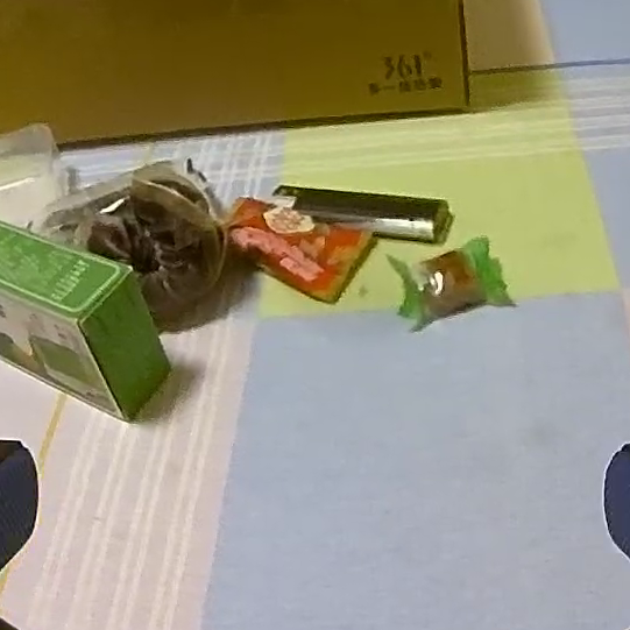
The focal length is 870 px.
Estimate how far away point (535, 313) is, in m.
0.336
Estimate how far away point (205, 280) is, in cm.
35.3
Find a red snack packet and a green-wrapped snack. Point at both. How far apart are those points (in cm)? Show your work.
Red snack packet: at (313, 257), depth ≈ 37.0 cm
Green-wrapped snack: at (462, 278), depth ≈ 33.8 cm
Difference in the image plane ≈ 5.9 cm
Depth difference = 37.0 - 33.8 = 3.2 cm
Straight-line distance = sqrt(difference in the image plane^2 + depth difference^2) = sqrt(5.9^2 + 3.2^2) = 6.7 cm
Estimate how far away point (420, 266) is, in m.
0.347
